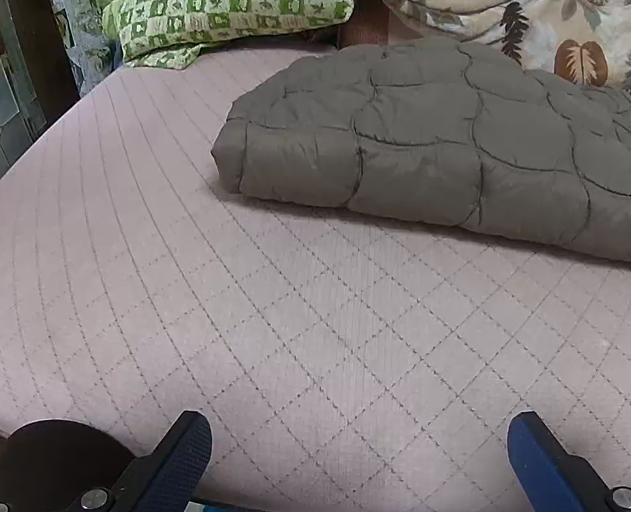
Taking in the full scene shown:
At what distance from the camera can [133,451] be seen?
230 mm

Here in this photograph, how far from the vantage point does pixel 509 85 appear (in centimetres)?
34.2

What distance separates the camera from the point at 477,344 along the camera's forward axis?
258 mm

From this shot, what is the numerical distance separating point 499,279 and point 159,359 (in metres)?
0.275

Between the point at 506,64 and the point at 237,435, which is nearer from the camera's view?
the point at 237,435

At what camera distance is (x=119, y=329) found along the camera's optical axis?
28.4cm

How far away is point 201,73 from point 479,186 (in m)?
0.578

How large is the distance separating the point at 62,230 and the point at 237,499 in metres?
0.341

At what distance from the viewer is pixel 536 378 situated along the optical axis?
23.6 centimetres

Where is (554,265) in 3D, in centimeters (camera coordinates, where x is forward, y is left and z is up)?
(31.2, -21.6, -0.4)

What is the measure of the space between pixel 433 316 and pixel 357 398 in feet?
0.280

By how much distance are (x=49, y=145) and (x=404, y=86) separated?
1.950 feet

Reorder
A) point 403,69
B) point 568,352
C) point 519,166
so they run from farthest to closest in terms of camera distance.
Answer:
point 403,69 → point 519,166 → point 568,352

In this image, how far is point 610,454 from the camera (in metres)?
0.192

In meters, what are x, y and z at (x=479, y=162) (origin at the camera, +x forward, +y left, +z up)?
(0.287, -0.127, 0.077)

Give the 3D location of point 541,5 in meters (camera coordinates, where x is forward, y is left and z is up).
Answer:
(0.554, -0.409, 0.507)

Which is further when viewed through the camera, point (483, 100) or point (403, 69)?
point (403, 69)

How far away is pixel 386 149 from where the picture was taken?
11.77 inches

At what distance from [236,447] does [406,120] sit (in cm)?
27.6

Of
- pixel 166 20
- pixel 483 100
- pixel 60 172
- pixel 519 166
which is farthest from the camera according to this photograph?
pixel 166 20

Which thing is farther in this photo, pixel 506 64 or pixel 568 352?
pixel 506 64

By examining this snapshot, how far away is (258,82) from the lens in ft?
2.018

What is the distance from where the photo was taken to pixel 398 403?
23.6 cm
